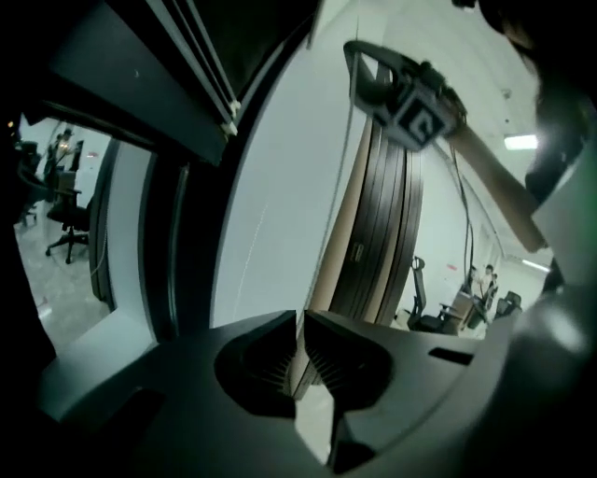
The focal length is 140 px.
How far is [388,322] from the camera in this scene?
1.940ft

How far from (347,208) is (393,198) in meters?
0.290

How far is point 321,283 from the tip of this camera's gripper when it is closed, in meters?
0.332

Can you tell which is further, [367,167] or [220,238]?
[367,167]

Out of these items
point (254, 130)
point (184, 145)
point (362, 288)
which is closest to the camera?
point (184, 145)

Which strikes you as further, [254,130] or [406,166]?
[406,166]

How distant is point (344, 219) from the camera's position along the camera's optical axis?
0.407 meters

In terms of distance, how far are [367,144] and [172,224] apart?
59.6cm

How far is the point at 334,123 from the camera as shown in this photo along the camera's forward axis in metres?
0.297

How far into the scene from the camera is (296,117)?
281 mm

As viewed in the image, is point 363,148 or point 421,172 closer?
point 363,148

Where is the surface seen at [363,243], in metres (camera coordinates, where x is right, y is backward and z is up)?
(0.215, -0.444, -0.015)

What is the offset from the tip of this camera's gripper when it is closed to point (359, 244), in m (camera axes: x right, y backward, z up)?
(0.189, -0.326, 0.036)

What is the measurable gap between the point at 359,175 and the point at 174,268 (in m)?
0.578

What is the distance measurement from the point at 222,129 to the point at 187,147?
99 millimetres

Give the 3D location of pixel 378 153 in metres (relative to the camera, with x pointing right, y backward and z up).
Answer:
(0.259, -0.382, 0.278)

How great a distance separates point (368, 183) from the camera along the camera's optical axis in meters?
0.401

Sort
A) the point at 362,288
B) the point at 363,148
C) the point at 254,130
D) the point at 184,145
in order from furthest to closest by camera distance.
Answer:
1. the point at 362,288
2. the point at 363,148
3. the point at 254,130
4. the point at 184,145

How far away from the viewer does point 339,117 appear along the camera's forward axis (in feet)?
0.960

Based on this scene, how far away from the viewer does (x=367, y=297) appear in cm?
53.2

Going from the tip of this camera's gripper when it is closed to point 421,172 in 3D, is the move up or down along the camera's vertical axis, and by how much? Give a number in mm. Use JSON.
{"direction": "up", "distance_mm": 375}

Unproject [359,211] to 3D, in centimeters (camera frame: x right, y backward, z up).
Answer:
(18.9, -41.4, 8.5)

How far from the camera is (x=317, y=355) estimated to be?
8.3 centimetres

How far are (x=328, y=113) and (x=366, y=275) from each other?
540 mm

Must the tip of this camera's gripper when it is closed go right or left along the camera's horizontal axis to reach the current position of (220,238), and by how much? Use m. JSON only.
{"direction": "left", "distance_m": 0.190}

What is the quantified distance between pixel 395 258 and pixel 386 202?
266mm

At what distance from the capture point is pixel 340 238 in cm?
41.1
